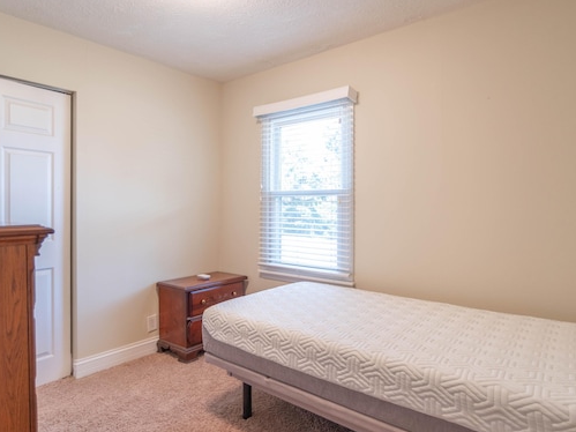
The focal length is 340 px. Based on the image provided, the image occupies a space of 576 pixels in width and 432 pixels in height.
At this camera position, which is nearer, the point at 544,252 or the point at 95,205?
the point at 544,252

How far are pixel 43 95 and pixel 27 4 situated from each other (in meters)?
0.56

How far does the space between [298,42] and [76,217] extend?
208 centimetres

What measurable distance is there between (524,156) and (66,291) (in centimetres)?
315

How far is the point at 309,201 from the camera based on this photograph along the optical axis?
279cm

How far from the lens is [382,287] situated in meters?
2.39

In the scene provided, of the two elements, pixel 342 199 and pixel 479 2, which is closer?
pixel 479 2

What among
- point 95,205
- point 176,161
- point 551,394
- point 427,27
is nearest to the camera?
point 551,394

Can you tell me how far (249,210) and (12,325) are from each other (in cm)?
231

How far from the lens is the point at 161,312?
296 cm

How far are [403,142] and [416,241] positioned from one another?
2.23 feet

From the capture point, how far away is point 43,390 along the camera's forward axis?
232 cm

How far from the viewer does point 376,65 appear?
7.87 feet

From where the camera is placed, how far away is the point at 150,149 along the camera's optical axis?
2.92 metres

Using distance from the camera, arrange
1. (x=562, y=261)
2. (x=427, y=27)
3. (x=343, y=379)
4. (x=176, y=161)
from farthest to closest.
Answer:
(x=176, y=161), (x=427, y=27), (x=562, y=261), (x=343, y=379)

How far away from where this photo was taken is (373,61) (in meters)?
2.41

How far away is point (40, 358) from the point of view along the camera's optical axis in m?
2.40

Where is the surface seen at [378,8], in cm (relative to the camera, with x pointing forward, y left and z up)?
(207, -56, 128)

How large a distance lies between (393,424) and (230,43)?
2.59 m

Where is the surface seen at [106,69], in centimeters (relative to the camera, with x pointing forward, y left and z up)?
(266, 139, 112)

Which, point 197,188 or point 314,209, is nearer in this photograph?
point 314,209

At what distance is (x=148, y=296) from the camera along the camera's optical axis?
2.93 m

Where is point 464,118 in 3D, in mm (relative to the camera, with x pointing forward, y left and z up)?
(2040, -1089, 600)
